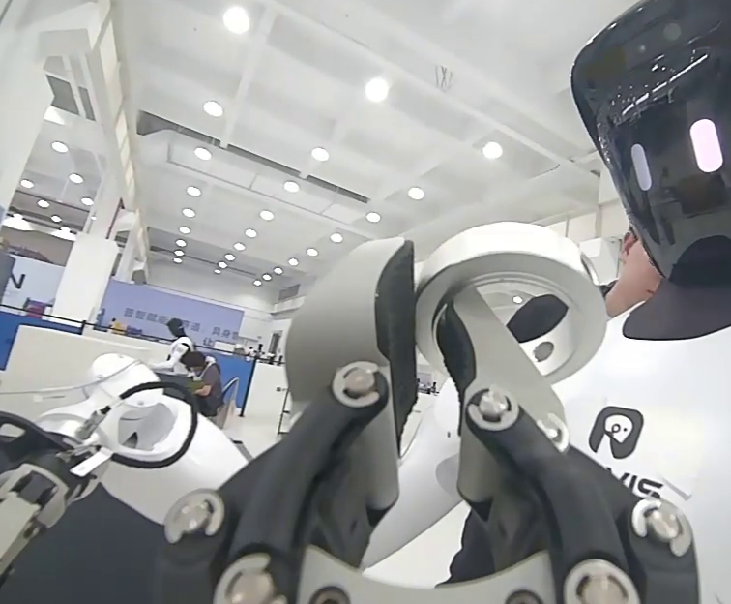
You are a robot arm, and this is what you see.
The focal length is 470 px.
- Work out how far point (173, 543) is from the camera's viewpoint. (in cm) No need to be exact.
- I'd estimate 7 centimetres.
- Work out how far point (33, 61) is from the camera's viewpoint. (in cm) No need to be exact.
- I'd estimate 545 centimetres.
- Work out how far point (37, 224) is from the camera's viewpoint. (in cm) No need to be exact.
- I'd estimate 740 centimetres.
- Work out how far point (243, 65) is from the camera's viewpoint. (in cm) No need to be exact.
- I'd estimate 585 centimetres.
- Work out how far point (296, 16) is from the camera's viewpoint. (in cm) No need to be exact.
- I'd estimate 488 centimetres.
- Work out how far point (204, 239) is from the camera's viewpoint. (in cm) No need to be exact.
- I'd estimate 816 centimetres.
